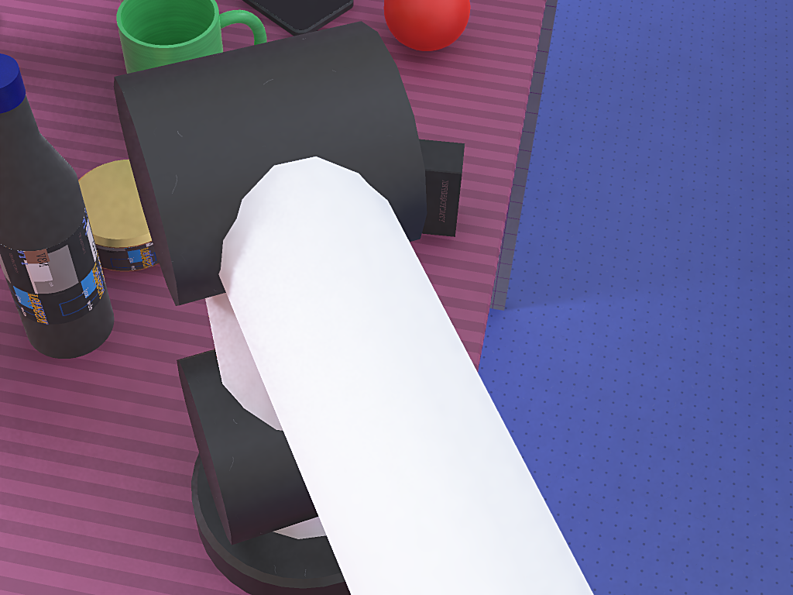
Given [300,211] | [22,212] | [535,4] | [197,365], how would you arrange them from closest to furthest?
[300,211], [197,365], [22,212], [535,4]

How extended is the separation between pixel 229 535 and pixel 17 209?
0.229m

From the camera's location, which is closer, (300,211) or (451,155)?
(300,211)

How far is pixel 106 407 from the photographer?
0.786m

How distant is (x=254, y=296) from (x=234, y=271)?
0.018 meters

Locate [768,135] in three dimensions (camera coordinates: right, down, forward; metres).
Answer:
(0.659, -0.287, 2.102)

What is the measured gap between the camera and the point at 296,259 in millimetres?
474

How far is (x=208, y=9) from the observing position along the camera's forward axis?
0.905 m

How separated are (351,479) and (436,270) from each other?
0.442 metres

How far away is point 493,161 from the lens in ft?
3.061

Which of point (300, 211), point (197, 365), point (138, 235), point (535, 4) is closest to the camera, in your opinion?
point (300, 211)

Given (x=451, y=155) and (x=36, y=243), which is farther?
(x=451, y=155)

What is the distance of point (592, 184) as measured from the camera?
6.617 ft

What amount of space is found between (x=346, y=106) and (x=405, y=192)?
4.6cm

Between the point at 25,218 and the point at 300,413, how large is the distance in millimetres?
314

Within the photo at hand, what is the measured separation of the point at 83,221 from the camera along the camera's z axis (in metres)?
0.734

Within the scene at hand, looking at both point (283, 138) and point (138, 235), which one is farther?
point (138, 235)

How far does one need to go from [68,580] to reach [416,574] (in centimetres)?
37.2

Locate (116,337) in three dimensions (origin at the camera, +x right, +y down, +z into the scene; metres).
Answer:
(-0.193, 0.028, 0.820)

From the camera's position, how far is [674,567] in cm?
159.5

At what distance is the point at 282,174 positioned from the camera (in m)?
0.492

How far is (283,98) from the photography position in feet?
1.639

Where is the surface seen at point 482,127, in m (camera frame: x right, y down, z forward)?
(0.069, -0.137, 0.956)
